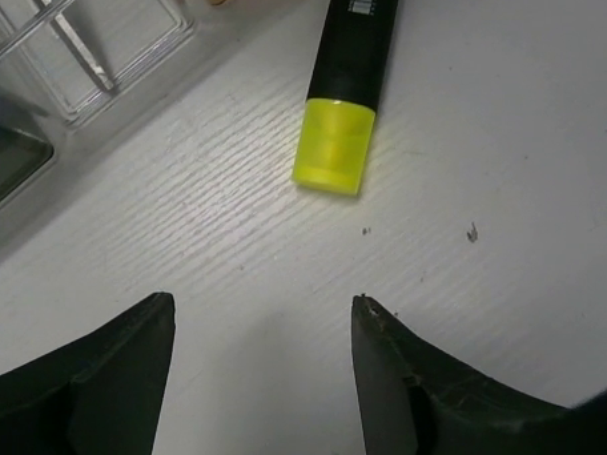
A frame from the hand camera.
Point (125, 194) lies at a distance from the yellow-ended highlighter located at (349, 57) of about 106 millimetres.
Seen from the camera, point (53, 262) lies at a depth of 217 millimetres.
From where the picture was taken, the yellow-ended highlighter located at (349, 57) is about 198 millimetres away.
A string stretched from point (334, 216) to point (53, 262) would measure 121 millimetres.
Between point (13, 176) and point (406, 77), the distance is 165 millimetres.
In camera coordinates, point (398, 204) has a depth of 207 millimetres.
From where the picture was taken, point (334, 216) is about 209 millimetres away.
